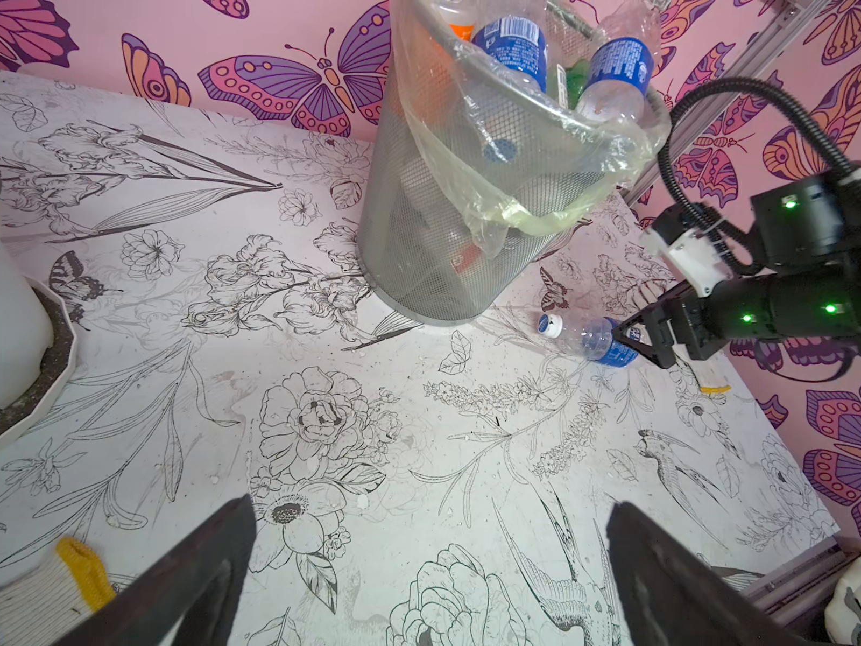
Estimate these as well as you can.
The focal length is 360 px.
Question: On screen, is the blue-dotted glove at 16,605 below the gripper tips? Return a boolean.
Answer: True

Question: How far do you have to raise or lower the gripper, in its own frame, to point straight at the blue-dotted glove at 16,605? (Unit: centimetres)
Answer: 17.8 centimetres down

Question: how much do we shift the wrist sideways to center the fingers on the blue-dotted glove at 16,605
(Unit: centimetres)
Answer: 27.2 centimetres left

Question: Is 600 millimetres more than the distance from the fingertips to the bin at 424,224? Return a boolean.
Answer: True

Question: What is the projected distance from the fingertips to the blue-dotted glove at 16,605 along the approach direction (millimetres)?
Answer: 69 millimetres

